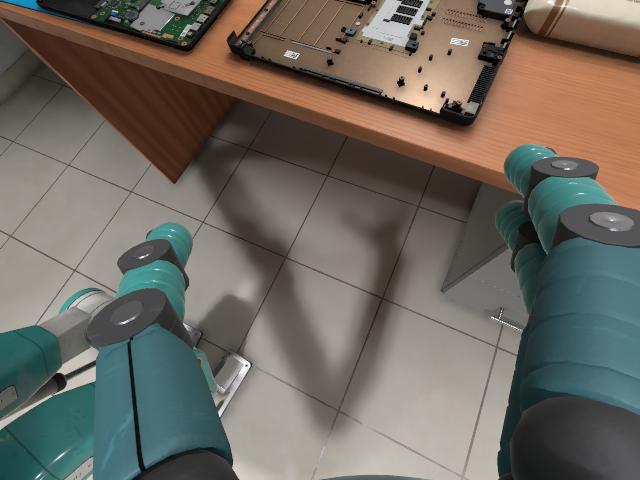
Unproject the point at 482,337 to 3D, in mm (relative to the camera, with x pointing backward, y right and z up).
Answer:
(-961, 510, -306)

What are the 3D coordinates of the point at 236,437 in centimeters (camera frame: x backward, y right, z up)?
(-93.2, -25.4, -60.1)

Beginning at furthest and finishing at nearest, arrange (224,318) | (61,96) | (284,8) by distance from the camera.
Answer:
(61,96)
(224,318)
(284,8)

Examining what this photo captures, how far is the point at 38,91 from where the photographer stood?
1.575m

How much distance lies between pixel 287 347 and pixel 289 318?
3.67 inches

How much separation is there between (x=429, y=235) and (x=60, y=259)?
1427 millimetres

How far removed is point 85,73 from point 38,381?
77.1cm

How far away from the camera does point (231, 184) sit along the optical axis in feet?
4.121

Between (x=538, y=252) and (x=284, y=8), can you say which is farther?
(x=284, y=8)

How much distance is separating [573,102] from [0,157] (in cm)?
210.8

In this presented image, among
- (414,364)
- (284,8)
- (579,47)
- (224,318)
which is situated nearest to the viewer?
(579,47)

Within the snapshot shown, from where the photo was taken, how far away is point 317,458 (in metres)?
0.892

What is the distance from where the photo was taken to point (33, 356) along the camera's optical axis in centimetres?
51.9

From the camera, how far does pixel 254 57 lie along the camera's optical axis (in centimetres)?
41.7

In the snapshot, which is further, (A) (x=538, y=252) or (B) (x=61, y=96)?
(B) (x=61, y=96)

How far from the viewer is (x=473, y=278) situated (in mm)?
754

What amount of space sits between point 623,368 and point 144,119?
4.135 ft

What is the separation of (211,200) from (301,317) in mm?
600

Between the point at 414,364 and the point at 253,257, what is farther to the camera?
the point at 253,257

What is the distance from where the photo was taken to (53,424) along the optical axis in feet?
1.415

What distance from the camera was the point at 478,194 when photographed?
43.68 inches

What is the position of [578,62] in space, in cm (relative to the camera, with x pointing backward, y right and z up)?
(-37.4, 31.6, 21.7)

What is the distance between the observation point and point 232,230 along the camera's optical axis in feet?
3.876
